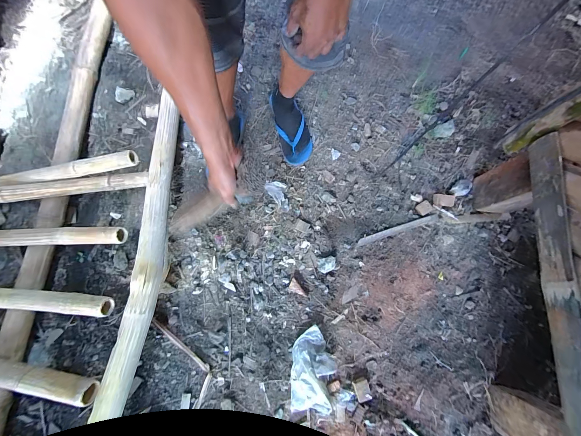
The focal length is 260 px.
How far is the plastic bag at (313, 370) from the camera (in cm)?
76.4
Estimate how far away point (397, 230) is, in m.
0.836
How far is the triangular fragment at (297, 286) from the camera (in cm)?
81.7
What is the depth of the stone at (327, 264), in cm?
82.0
